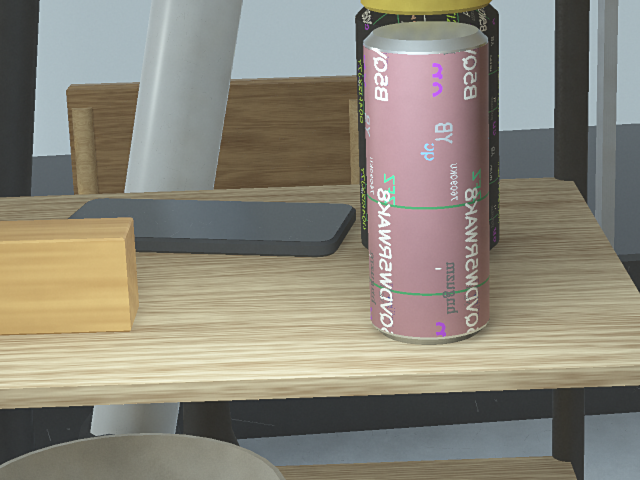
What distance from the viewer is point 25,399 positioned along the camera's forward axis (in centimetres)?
72.3

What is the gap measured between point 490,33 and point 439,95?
126 millimetres

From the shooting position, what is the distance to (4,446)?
1367mm

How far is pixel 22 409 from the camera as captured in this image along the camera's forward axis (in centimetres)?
137.3

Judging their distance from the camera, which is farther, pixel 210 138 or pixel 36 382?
pixel 210 138

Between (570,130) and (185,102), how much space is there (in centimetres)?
27.8

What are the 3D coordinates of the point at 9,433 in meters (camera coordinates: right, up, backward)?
(-0.245, -0.153, -1.367)

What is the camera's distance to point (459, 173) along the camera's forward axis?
73.0 centimetres

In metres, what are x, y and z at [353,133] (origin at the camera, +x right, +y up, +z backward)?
(0.046, 0.146, -2.372)

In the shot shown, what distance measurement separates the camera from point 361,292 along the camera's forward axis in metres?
0.824

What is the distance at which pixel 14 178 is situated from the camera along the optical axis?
129.2 cm

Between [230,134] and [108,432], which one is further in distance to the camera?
[230,134]

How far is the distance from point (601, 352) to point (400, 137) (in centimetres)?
12.6

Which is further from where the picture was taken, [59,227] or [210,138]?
[210,138]

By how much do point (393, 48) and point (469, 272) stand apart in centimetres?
10.3

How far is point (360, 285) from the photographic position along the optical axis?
2.737 feet

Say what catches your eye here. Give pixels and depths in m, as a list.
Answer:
- phone (229,226): 0.908 m

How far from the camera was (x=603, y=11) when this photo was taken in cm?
419.4
